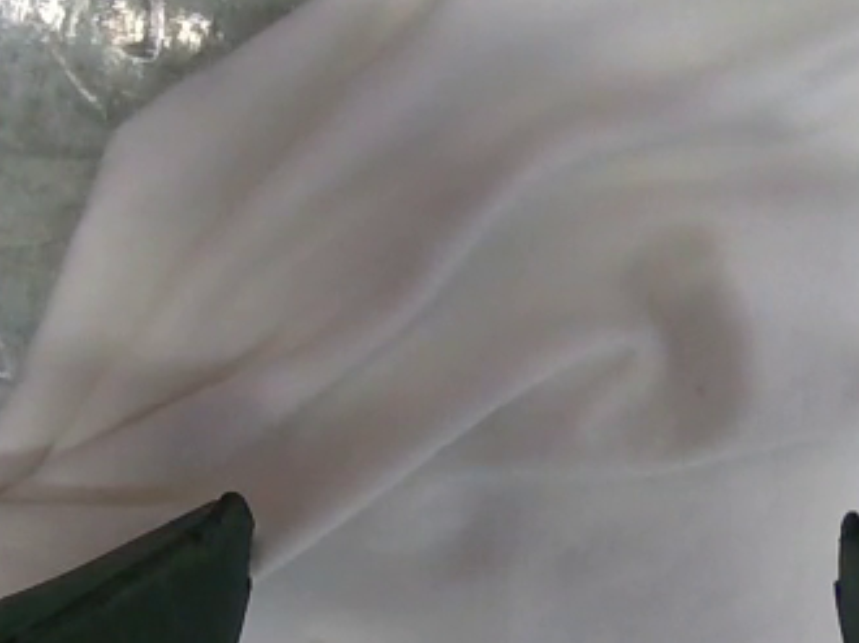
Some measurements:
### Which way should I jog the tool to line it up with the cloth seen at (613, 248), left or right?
Right.

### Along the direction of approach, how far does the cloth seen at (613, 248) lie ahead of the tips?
Estimated 0.061 m.

